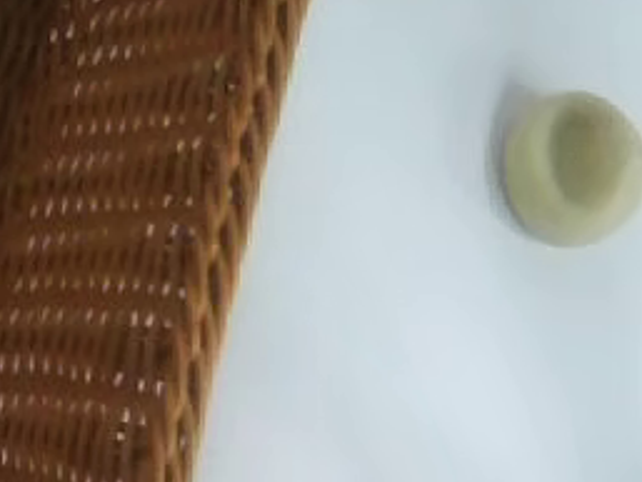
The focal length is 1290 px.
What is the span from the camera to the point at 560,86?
54.2 centimetres

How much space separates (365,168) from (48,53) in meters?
0.14

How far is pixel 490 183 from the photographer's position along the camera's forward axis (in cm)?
50.8

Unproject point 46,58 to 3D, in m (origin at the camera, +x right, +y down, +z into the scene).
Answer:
(-0.076, -0.051, 0.356)

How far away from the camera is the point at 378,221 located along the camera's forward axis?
465 millimetres

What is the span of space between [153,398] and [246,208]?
0.05 meters

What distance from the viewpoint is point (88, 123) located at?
1.103 feet

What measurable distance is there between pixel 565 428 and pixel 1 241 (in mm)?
271

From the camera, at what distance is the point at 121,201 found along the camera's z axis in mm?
315

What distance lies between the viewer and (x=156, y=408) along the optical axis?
279mm

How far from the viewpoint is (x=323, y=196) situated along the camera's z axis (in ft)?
1.47

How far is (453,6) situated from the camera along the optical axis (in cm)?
50.2

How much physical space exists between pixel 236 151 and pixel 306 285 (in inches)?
5.87

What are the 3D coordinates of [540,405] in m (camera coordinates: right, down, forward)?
(0.087, 0.065, 0.515)

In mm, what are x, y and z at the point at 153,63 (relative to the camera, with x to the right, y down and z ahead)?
(-43, -45, 327)

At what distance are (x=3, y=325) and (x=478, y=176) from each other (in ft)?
0.76

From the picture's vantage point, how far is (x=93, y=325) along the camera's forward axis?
0.995 ft

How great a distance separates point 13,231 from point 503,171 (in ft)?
0.76
